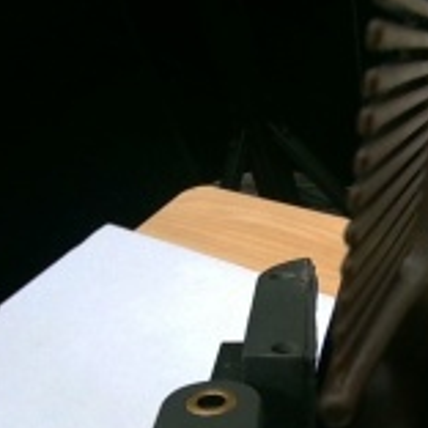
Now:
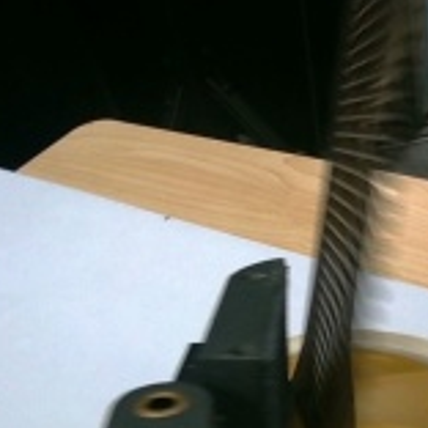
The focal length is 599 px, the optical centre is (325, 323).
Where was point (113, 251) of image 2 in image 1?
[227, 302]
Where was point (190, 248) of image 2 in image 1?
hidden
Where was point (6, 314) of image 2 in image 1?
[150, 349]
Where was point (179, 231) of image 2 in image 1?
hidden
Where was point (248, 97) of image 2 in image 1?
[305, 139]
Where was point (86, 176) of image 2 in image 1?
[194, 236]
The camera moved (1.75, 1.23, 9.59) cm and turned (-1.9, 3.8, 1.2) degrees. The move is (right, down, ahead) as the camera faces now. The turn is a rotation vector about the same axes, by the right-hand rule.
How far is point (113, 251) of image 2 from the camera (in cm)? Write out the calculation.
Match in image 1: (227, 302)
Lens distortion: small
Without the rotation = (227, 302) rotated by (1.9, -3.8, -1.2) degrees = (185, 284)
Parallax in x = 185 - 113 = 72 px
Pixels from centre = 185 - 325 = -140 px
Depth = (focal length * move right - pixels from centre * move ahead) / parallax = (599 * 1.75 - (-140) * 9.59) / 72 = (1048.25 - (-1342.6)) / 72 = 2390.85 / 72 = 33.2 cm
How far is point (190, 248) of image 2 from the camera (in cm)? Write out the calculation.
Match in image 1: hidden, so can't triangulate
Depth by eye ~ 31.9 cm
